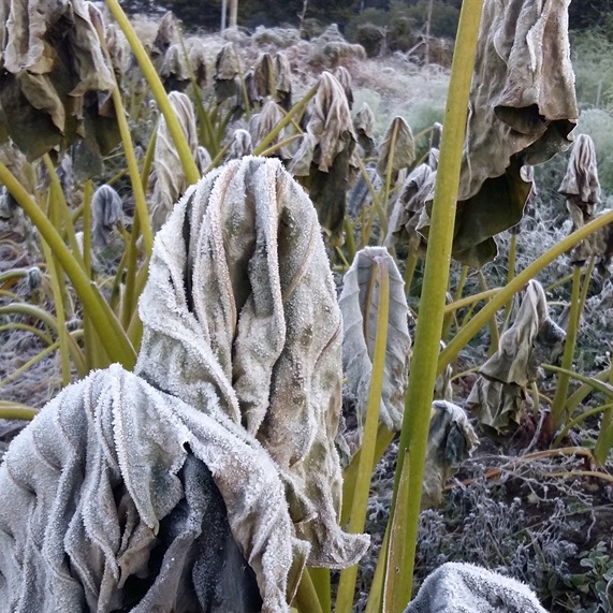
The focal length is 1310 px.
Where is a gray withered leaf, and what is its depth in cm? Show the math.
Location: (253, 331)
Opposite edges: (207, 175), (325, 565)
Span in the image = √((325 − 207)² + (565 − 175)²) = 407 px
Physical span ≈ 27.4 cm
Depth = focal length × physical span ÷ span in the image = 1310 × 27.4 ÷ 407 = 88.2 cm
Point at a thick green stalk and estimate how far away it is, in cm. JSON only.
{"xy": [18, 192], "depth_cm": 122.3}
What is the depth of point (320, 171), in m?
1.729
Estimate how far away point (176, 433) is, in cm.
76.6
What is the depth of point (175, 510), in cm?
77.6
